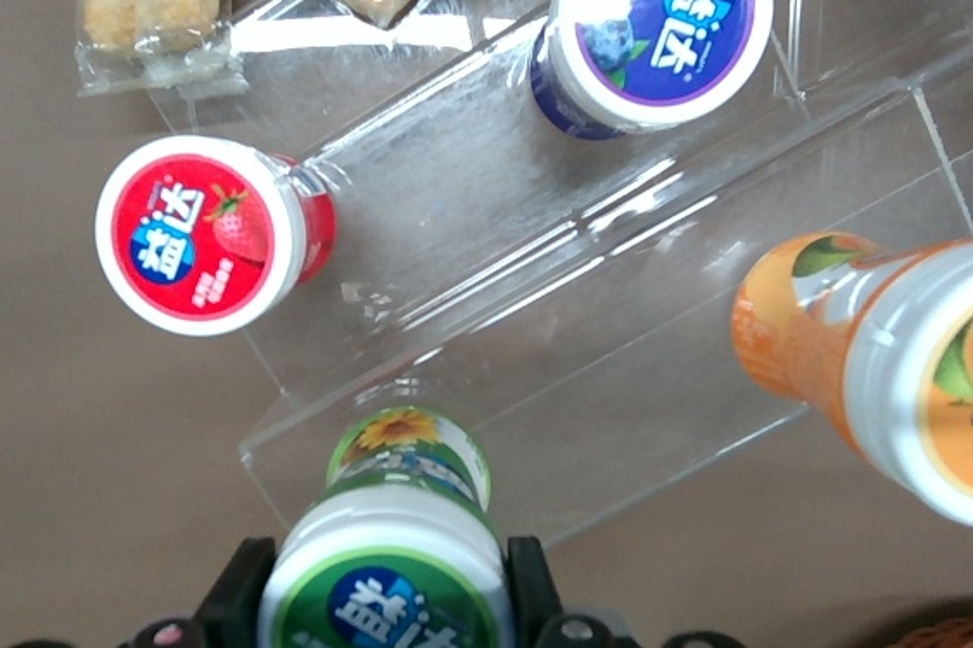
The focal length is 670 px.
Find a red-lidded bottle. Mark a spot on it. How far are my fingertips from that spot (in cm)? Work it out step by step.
Where the fingertips would meet: at (396, 563), depth ~ 15.5 cm
Red-lidded bottle: at (208, 234), depth ~ 17.9 cm
Forward = object depth - fingertip depth = 17.9 - 15.5 = 2.4 cm
Right of the fingertips ~ -5.2 cm
Down from the fingertips ~ -8.0 cm
Total distance = sqrt(forward**2 + right**2 + down**2) = sqrt(2.4**2 + (-5.2)**2 + (-8.0)**2) = 9.8 cm
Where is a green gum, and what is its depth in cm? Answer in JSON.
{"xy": [384, 619], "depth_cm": 12.8}
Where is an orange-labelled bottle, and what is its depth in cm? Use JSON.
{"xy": [871, 372], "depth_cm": 12.8}
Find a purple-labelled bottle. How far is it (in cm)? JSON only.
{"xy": [659, 23], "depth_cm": 16.6}
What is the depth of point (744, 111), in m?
0.329
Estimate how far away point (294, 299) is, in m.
0.355
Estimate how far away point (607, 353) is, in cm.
20.5
